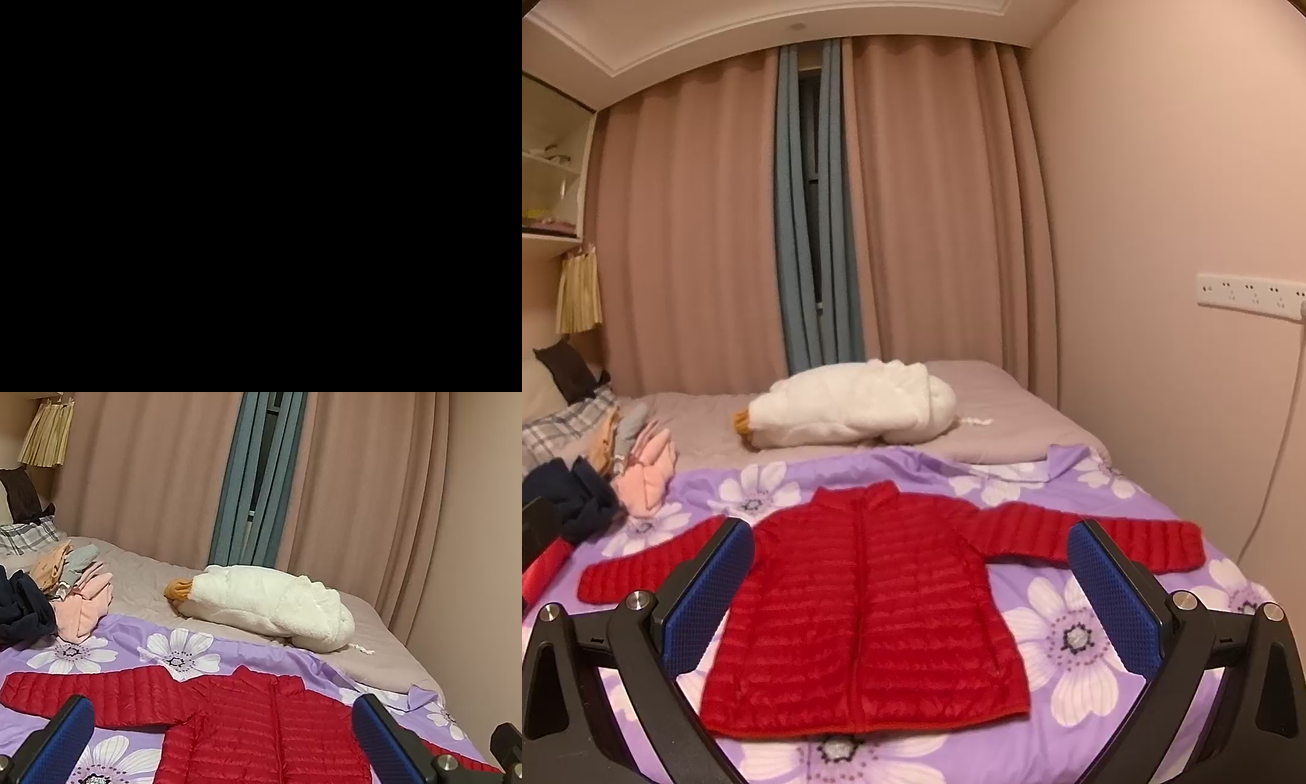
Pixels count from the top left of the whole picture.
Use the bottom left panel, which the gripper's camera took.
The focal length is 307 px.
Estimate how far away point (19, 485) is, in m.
1.209
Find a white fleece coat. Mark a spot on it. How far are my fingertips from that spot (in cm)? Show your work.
Where the fingertips would meet: pixel (226, 691), depth ~ 13.1 cm
White fleece coat: pixel (267, 602), depth ~ 87.7 cm
Forward = object depth - fingertip depth = 87.7 - 13.1 = 74.6 cm
Right of the fingertips ~ 11.7 cm
Down from the fingertips ~ -5.8 cm
Straight-line distance = sqrt(forward**2 + right**2 + down**2) = sqrt(74.6**2 + 11.7**2 + (-5.8)**2) = 75.7 cm
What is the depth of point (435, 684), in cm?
81.5
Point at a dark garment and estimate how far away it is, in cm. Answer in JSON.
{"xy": [5, 608], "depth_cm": 64.7}
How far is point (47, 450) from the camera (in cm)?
127.9
